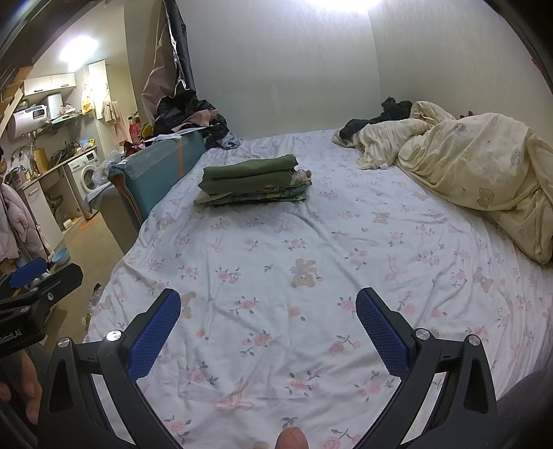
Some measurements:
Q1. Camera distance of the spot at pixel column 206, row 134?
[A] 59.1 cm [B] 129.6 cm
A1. [B]

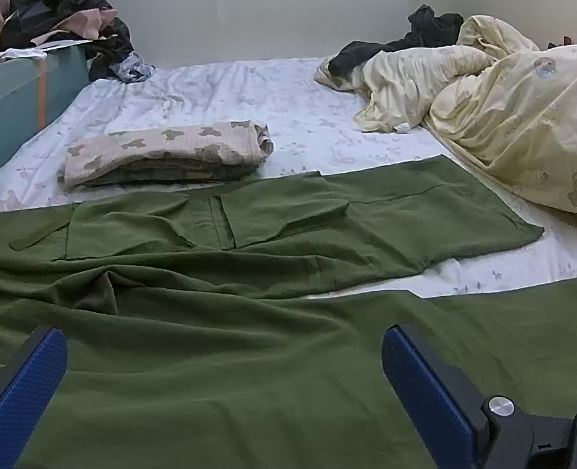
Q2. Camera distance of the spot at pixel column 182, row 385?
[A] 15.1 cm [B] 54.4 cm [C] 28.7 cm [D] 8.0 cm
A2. [C]

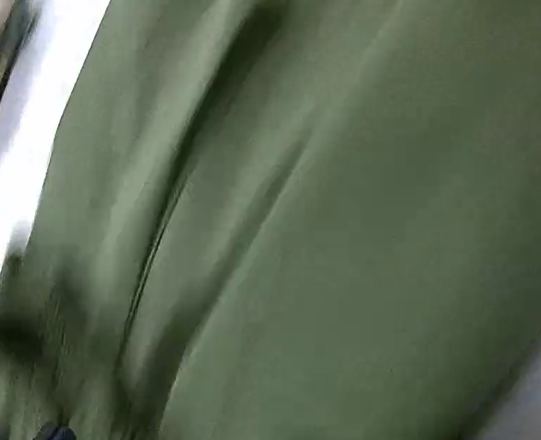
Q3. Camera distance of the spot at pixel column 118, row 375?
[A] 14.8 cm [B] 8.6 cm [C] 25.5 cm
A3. [A]

